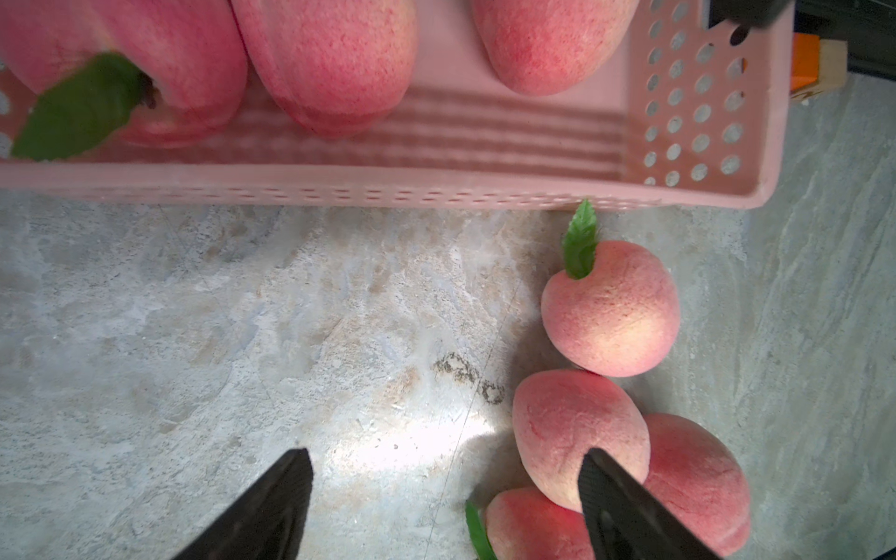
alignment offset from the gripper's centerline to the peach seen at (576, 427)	right 71 mm, down 50 mm
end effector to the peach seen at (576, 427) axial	54 mm
